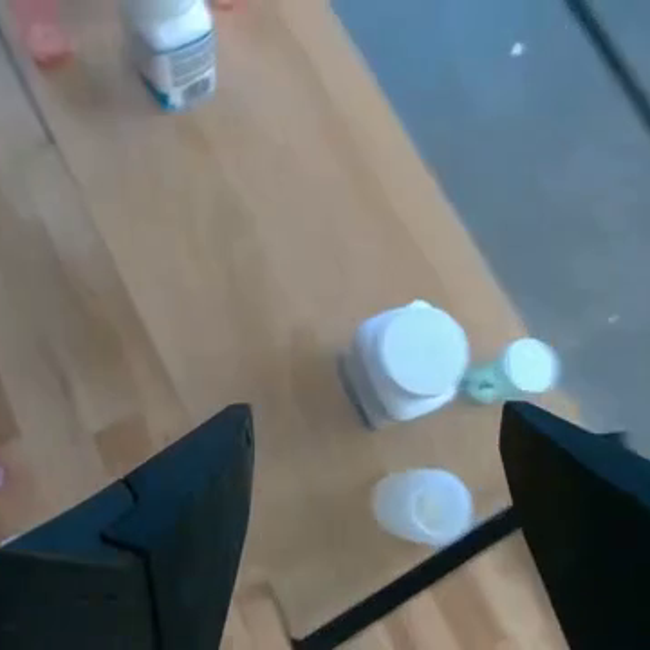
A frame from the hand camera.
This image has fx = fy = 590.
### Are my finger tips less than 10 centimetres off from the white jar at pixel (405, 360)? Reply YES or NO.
NO

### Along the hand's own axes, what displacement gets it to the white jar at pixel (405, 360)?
Measured from the fingertips in the tool frame, the white jar at pixel (405, 360) lies 2.0 centimetres to the right, 4.3 centimetres down and 12.7 centimetres forward.

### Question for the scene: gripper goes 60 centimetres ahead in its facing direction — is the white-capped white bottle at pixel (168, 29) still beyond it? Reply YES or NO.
NO

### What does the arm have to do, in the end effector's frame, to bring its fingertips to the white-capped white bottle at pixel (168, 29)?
Go 9.3 centimetres to the left, 9.2 centimetres up and 22.9 centimetres forward.

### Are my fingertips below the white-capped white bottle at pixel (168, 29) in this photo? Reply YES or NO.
YES.

